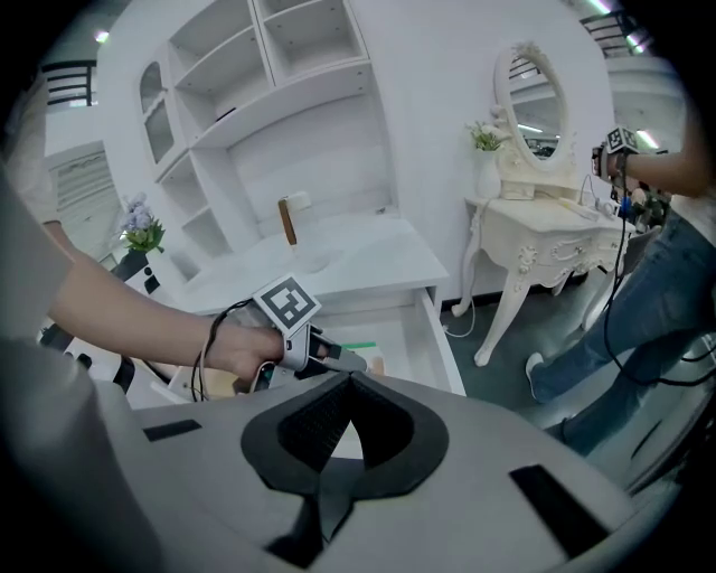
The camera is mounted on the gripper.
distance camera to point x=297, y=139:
0.59 m
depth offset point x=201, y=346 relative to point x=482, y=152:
-0.38 m
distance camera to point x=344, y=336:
0.38 m
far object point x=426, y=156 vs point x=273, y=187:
point x=273, y=187
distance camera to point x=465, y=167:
0.63 m
